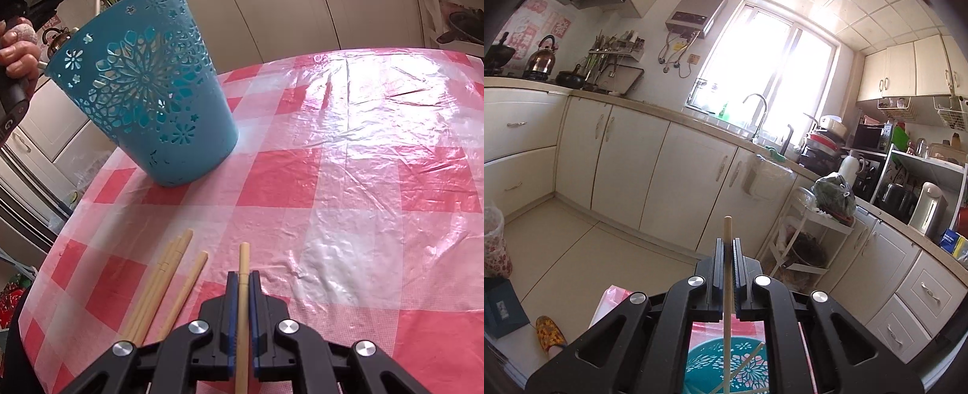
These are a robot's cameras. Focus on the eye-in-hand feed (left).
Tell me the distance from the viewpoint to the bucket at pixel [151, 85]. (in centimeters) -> 15 cm
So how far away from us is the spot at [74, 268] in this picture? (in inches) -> 8 in
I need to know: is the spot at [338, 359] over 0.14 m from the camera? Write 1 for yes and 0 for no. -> 0
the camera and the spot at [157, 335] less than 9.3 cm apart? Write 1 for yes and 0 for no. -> 0
